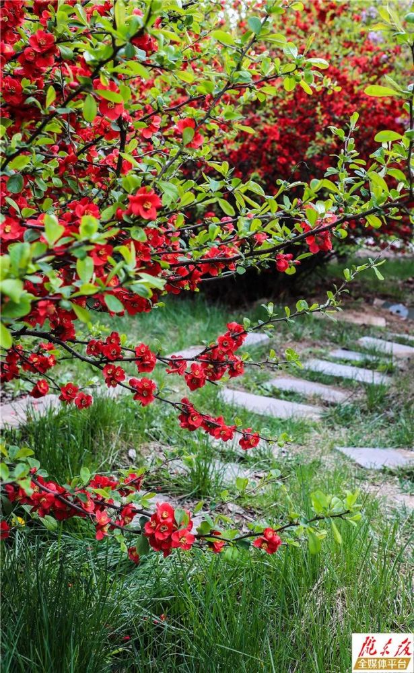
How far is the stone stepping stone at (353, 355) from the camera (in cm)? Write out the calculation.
Edges: (329, 352), (375, 361)
Physical span ≈ 33.2 cm
Span in the image = √((375 − 329)² + (361 − 352)²) = 47 px
Focal length ≈ 620 px
Distance = focal length × physical span ÷ span in the image = 620 × 33.2 ÷ 47 = 438.0 cm
